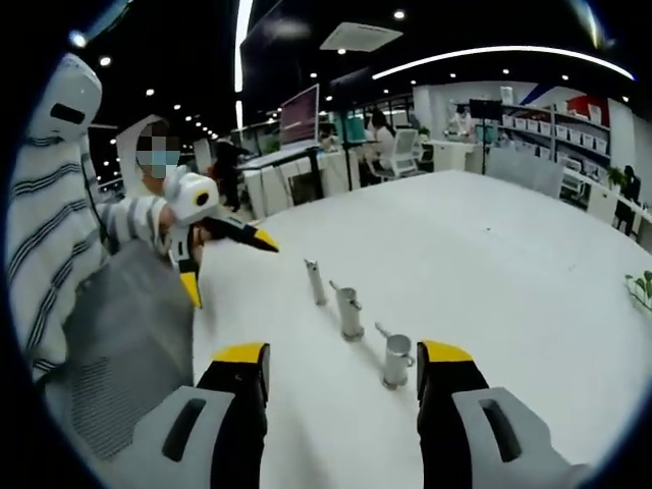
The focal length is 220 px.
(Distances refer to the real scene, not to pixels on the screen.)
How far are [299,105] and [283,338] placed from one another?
0.86 m

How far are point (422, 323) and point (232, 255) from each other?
16.09 inches

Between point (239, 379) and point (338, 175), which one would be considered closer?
point (239, 379)

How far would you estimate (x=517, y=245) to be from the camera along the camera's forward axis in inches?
12.75

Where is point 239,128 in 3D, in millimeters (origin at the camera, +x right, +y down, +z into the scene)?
(-2415, -3008, 4411)

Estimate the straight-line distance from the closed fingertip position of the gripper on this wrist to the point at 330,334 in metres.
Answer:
0.12

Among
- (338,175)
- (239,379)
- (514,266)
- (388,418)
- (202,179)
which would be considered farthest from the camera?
(338,175)

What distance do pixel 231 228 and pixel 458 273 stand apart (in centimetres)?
36.0

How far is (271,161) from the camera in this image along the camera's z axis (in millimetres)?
639

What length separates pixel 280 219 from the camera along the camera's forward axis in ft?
1.96

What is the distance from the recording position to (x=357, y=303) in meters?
0.20

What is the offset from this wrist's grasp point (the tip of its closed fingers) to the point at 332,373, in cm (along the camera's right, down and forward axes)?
(-0.8, 6.3, 6.7)

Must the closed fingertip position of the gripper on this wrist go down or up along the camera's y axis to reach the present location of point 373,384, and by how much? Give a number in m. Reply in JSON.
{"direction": "down", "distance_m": 0.067}

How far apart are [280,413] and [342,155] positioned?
2.18 metres

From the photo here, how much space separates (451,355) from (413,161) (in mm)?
2647

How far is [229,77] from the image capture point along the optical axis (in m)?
2.83

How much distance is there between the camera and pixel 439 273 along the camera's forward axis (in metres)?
0.30

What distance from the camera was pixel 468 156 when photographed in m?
2.95

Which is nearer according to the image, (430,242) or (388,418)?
(388,418)

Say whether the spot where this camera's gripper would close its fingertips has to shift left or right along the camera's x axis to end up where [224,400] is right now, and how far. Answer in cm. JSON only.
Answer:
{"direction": "left", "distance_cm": 4.2}

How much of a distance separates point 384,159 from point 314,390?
2339mm

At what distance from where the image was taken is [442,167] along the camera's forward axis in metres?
2.98

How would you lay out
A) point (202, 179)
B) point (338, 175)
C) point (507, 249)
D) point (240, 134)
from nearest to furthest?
point (202, 179) < point (507, 249) < point (338, 175) < point (240, 134)

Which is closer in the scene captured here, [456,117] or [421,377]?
[421,377]

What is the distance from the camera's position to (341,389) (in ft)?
0.57

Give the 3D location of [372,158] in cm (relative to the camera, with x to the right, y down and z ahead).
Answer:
(38.6, -98.5, 218.3)

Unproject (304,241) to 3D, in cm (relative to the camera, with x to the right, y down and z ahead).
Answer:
(-6.9, -1.6, 45.6)
